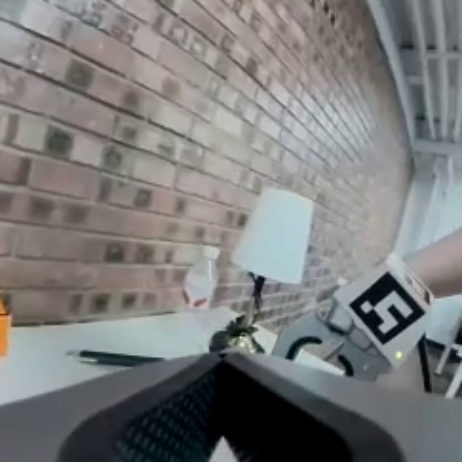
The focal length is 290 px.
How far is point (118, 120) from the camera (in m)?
0.525
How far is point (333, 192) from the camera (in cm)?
145.6
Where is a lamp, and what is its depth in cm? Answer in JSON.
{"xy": [274, 240], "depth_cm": 55.9}
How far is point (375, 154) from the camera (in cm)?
200.9
